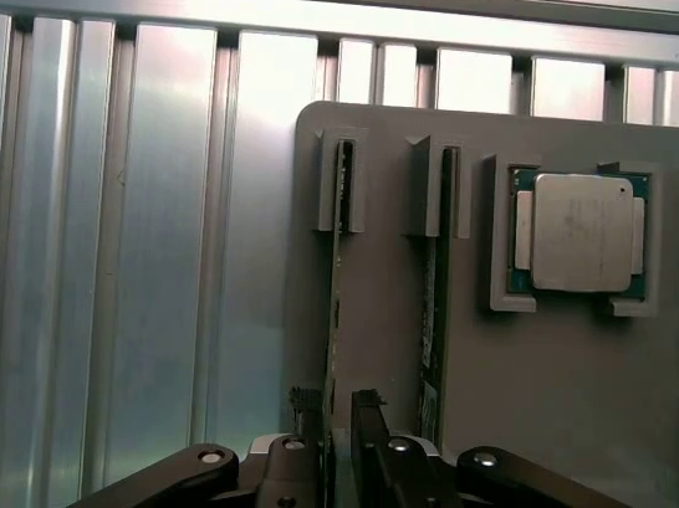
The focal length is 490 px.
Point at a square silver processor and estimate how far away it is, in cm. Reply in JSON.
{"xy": [581, 210], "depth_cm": 17.6}
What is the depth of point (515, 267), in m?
0.176
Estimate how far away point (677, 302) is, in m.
0.191
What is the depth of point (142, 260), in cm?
18.9
